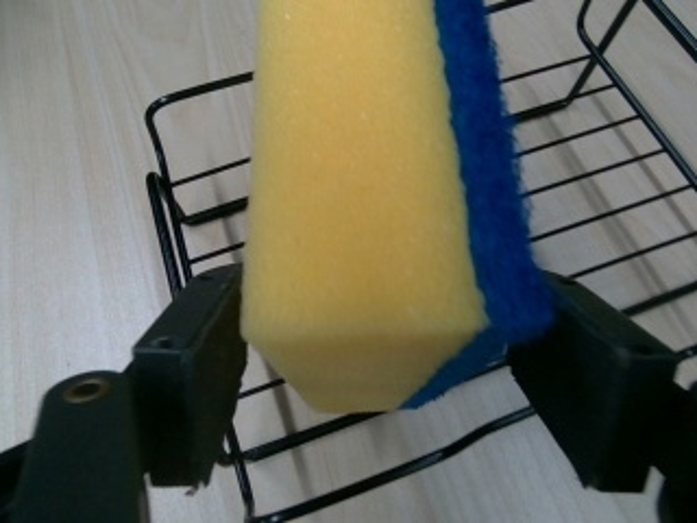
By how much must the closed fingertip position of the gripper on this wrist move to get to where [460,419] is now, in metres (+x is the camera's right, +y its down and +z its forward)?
(0.038, 0.054, 0.071)

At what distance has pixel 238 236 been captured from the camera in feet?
0.702

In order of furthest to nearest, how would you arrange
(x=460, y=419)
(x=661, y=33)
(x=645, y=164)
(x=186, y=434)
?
1. (x=661, y=33)
2. (x=645, y=164)
3. (x=460, y=419)
4. (x=186, y=434)

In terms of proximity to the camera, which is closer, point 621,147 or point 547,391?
point 547,391

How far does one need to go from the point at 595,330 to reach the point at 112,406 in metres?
0.071

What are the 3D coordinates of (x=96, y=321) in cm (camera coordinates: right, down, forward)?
(-10.8, 2.6, 19.9)

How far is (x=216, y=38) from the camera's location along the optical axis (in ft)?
0.864

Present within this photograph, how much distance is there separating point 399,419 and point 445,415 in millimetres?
18

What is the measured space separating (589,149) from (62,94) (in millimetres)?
274

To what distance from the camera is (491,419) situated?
0.183 m

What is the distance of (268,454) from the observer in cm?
17.7

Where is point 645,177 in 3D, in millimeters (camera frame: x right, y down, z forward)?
(140, -39, 226)

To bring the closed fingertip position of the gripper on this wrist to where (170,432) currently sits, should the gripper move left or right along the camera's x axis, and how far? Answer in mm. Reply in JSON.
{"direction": "left", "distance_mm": 31}

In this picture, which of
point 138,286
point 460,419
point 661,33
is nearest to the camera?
point 460,419

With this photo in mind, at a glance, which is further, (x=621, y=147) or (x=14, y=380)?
(x=621, y=147)

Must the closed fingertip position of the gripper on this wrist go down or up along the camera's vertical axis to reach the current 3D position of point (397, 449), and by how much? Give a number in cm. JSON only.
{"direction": "down", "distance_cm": 6.5}

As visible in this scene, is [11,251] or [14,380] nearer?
[14,380]

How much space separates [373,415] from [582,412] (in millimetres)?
113

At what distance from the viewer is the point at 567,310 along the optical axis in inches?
3.19

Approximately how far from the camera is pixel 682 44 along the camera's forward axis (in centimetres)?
17.4

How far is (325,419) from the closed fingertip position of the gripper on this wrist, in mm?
90

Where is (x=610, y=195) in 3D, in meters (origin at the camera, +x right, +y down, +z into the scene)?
(0.121, -0.031, 0.223)

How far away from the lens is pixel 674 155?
19.0 cm

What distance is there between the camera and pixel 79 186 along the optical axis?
0.741 ft

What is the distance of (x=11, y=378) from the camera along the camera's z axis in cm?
18.9

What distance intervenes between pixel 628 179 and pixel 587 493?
0.141 meters

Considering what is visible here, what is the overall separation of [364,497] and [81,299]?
144 millimetres
